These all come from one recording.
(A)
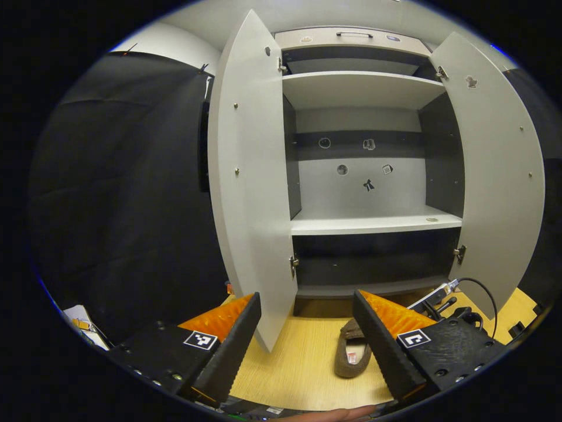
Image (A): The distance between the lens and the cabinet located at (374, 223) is forty-one centimetres.
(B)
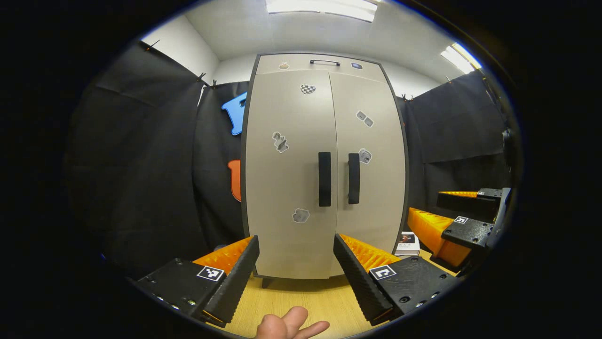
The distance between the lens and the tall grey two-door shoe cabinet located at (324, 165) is thirty-nine centimetres.
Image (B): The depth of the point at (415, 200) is one hundred twenty-four centimetres.
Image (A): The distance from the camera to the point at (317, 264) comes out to sixty-two centimetres.
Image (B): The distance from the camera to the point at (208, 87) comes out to one hundred fifteen centimetres.
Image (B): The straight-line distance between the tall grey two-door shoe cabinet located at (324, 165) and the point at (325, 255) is thirty-two centimetres.
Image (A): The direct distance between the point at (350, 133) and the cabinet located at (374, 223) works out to forty-one centimetres.
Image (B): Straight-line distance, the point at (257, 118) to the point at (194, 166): one hundred three centimetres.
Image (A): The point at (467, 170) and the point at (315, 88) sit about forty-eight centimetres from each other.
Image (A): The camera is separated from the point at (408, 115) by fifty-one centimetres.
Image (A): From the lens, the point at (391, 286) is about forty-one centimetres away.
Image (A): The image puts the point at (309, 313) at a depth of fifty centimetres.
